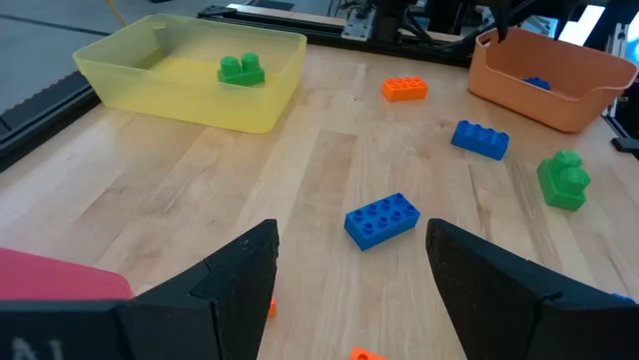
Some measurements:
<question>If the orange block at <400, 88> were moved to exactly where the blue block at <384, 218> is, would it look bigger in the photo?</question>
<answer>yes</answer>
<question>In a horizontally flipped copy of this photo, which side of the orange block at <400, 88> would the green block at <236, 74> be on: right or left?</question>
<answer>right</answer>
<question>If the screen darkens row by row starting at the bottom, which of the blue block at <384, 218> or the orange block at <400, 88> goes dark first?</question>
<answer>the blue block</answer>
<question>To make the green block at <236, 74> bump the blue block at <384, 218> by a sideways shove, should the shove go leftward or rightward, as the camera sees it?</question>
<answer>rightward</answer>
